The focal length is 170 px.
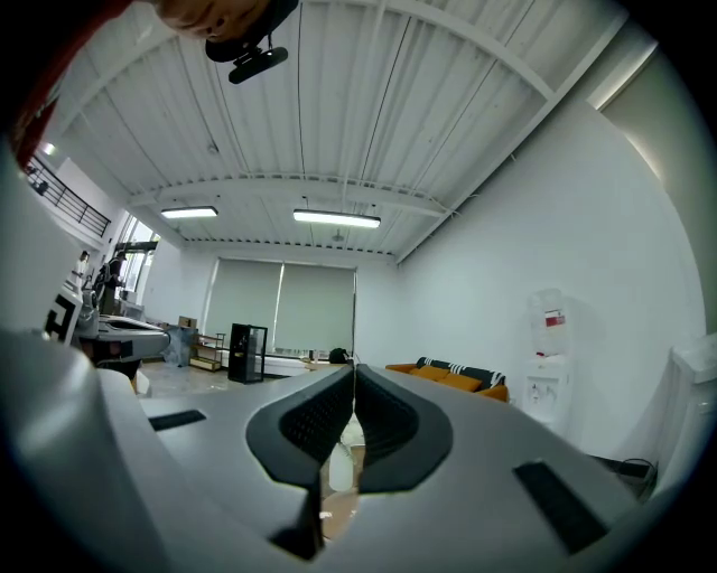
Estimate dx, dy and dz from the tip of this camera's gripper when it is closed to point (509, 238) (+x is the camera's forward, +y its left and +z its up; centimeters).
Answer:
(122.4, -158.2, 50.6)

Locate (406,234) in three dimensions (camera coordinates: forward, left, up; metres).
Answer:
(3.121, -1.005, 0.950)

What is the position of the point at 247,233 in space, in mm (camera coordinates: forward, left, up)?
(3226, 2318, 1086)

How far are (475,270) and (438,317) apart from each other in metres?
0.95

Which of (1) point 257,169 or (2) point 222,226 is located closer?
(1) point 257,169

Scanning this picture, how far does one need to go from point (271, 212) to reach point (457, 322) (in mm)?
3345

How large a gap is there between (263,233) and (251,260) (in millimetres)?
880

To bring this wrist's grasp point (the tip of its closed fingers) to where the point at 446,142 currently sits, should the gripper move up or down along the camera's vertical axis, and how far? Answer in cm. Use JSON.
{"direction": "up", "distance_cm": 152.6}

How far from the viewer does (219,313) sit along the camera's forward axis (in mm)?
3311

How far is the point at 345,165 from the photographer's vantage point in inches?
69.23

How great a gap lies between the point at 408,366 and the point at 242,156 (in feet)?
12.58

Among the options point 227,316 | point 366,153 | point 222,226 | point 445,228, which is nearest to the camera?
point 366,153

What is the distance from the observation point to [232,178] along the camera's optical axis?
182.7 cm

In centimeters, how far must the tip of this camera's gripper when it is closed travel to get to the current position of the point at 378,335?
370.9

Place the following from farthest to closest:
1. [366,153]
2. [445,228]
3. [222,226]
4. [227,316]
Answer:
[227,316] > [222,226] > [445,228] > [366,153]

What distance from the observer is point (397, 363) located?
3439mm

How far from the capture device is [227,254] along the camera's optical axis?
357.1cm

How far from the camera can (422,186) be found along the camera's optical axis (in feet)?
6.49

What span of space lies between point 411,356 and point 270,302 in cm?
323.0

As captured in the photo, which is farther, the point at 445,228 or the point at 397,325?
the point at 397,325

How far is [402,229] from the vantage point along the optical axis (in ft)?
9.78

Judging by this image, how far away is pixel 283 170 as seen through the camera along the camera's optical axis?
1818 millimetres

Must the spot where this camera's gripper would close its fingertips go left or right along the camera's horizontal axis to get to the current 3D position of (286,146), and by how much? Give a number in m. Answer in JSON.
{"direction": "left", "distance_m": 0.740}

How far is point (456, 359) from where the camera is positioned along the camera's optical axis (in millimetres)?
1915

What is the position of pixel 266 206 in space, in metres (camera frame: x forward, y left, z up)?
(2.451, 1.443, 1.265)

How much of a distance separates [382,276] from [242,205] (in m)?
3.20

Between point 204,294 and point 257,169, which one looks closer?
point 257,169
